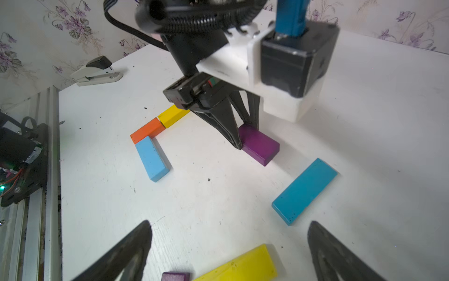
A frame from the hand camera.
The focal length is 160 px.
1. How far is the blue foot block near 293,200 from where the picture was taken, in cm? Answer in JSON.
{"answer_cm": 19.6}
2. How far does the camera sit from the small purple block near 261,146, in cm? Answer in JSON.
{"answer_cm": 20.1}
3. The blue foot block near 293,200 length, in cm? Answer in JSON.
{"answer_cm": 9.1}
